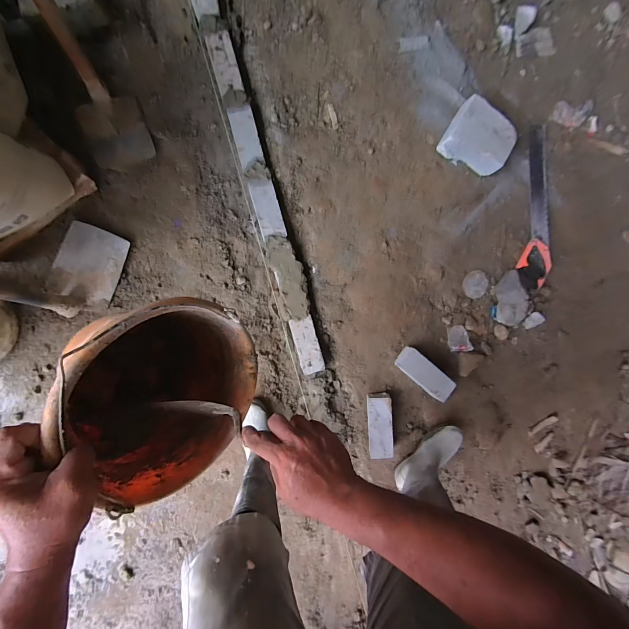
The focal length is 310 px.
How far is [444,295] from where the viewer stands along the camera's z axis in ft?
3.461

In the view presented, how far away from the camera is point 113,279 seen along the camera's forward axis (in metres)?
0.906

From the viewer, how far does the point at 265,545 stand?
57.9 centimetres

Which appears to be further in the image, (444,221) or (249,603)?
(444,221)

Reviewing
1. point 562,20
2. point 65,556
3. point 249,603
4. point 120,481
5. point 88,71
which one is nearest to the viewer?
point 65,556

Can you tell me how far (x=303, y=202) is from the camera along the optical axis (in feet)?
3.251

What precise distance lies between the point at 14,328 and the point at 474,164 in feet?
4.792

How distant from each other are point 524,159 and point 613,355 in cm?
80.6

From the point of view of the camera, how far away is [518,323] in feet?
3.569

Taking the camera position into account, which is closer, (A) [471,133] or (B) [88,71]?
(B) [88,71]

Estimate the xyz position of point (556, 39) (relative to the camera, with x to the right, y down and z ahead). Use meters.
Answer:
(0.858, -0.975, 1.085)

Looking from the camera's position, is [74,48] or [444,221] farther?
[444,221]

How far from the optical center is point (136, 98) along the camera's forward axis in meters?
0.920

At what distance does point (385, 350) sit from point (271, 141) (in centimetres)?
78.0

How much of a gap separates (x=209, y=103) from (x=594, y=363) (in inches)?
64.19

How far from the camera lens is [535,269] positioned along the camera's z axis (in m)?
1.072

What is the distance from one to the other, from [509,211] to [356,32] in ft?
2.508

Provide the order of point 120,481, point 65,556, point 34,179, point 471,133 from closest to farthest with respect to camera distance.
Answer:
point 65,556 < point 120,481 < point 34,179 < point 471,133

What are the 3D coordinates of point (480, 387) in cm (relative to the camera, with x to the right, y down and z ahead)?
(57.4, 25.3, 106.0)

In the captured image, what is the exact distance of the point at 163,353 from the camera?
1.648 feet

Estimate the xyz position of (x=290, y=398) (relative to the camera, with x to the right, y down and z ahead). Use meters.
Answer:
(-0.082, 0.284, 1.035)

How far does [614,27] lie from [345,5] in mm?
1034

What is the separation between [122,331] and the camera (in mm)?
308
